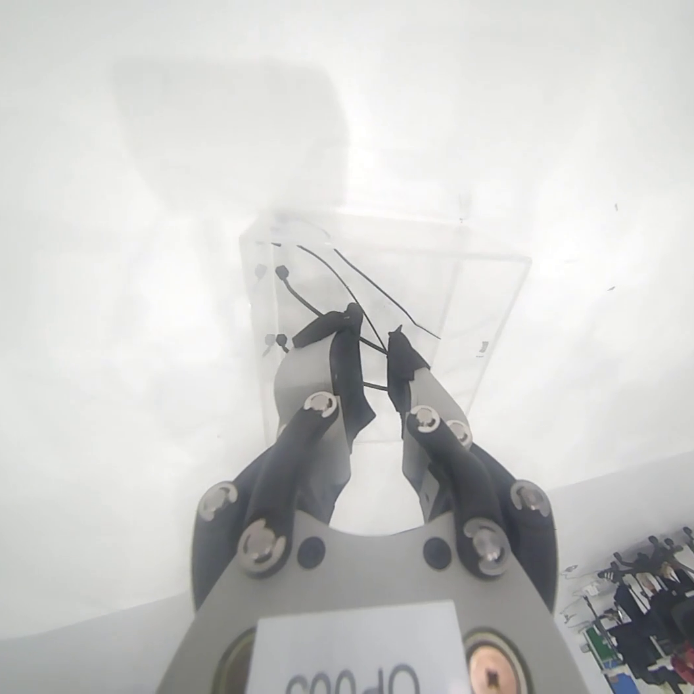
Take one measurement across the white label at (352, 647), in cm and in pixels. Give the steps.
Real size ≈ 3.3 cm
Opposite edges: (254, 647), (462, 647)
Apparent size = 462 − 254 = 208 px
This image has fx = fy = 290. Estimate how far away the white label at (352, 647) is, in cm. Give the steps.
Depth = focal length × real size ÷ apparent size = 290 × 3.3 ÷ 208 = 4.6 cm
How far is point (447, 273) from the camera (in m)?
0.144
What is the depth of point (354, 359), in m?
0.117
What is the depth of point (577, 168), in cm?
12.7
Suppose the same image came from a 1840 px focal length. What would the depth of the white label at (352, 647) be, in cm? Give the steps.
Depth = focal length × real size ÷ apparent size = 1840 × 3.3 ÷ 208 = 29.2 cm
